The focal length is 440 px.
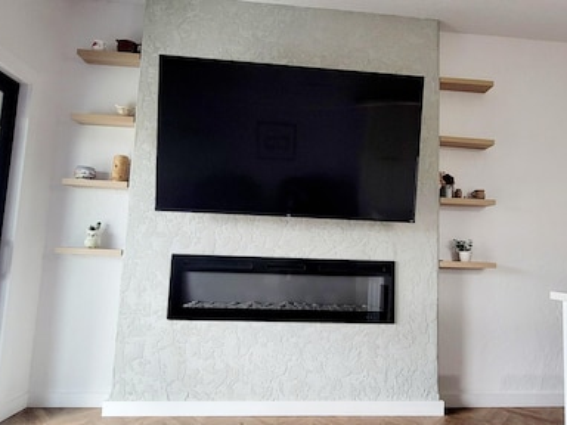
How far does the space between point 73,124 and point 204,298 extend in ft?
4.70

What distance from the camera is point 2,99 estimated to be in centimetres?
262

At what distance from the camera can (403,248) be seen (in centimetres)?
278

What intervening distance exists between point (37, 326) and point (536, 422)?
310cm

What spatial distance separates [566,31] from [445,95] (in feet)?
3.20

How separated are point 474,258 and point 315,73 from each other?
65.3 inches

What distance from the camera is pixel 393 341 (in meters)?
2.70

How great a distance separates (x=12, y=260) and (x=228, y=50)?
176cm

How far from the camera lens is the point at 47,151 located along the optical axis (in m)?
2.95

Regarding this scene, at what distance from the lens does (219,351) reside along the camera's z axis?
2.70 meters

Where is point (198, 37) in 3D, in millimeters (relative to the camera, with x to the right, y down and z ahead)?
(-533, -1128, 2923)

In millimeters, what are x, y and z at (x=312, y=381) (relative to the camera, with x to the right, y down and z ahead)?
(184, 1026, 2672)

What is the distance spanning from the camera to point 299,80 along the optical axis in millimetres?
2609

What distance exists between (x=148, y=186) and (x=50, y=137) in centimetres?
73

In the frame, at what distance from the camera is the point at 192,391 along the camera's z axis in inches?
105

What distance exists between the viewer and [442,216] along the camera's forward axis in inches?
117

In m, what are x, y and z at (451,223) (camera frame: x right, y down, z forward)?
(1.18, 0.08, 2.98)

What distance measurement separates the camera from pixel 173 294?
2.75 meters
